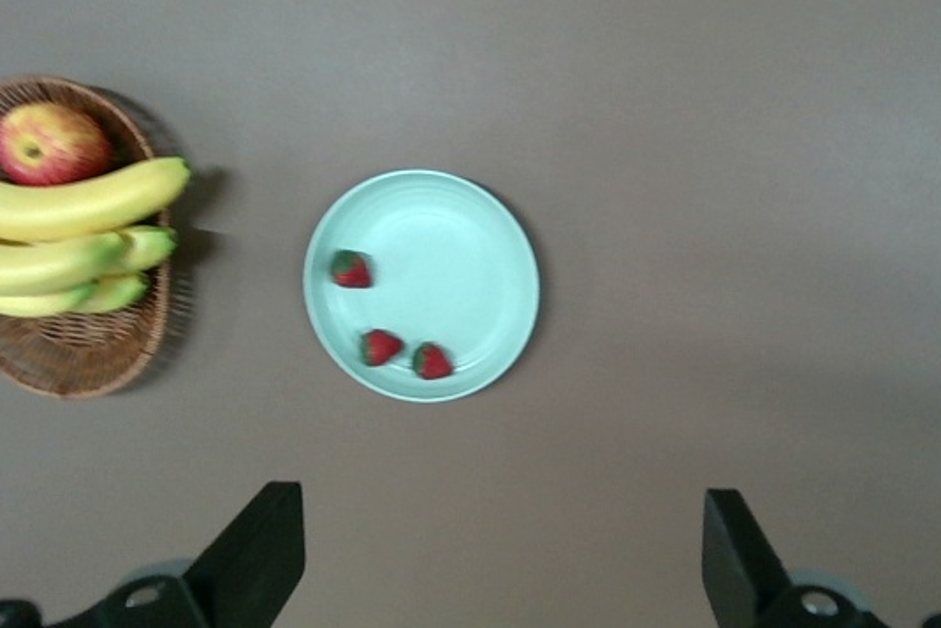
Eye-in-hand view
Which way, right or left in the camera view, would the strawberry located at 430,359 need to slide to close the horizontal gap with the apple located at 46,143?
left
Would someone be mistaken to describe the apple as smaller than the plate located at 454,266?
no
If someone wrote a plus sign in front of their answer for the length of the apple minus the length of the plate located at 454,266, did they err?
yes
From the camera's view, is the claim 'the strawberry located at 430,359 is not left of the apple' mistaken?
no
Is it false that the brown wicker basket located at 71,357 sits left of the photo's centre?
no
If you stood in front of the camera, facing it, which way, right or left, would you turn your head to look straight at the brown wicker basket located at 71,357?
right
